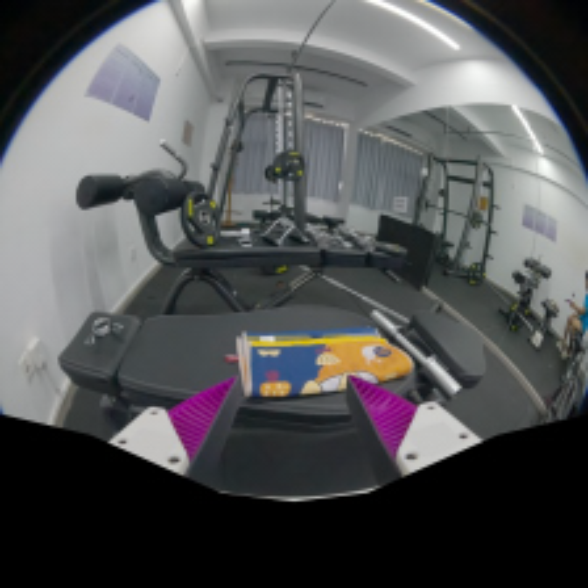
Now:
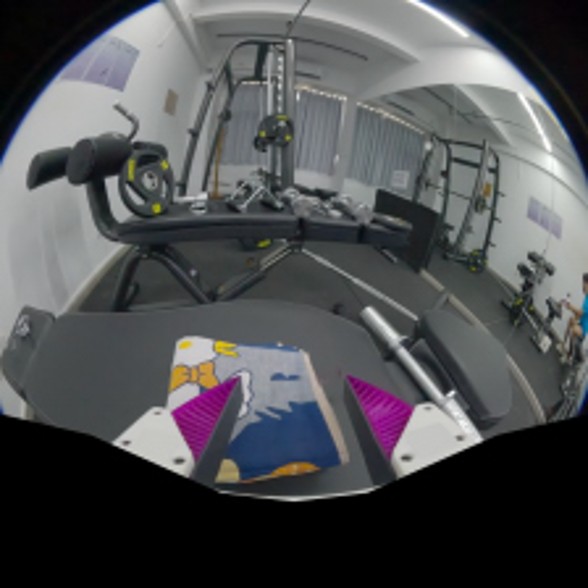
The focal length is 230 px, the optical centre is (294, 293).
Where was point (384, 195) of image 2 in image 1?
[386, 220]
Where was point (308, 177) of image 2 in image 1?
[315, 204]
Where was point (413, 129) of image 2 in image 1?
[411, 151]
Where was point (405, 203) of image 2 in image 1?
[406, 226]
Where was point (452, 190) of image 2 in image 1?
[450, 208]
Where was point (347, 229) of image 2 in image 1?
[357, 257]
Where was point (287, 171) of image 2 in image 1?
[300, 204]
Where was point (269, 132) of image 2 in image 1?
[283, 168]
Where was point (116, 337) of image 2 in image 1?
[217, 328]
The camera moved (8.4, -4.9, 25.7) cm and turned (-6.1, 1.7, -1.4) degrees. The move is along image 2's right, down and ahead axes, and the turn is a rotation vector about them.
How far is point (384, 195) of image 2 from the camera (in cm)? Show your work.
In image 1: (386, 220)
Lens distortion: too large to triangulate
Depth: about 282.0 cm
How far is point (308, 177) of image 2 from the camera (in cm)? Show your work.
In image 1: (315, 204)
Lens distortion: too large to triangulate
Depth: about 436.0 cm
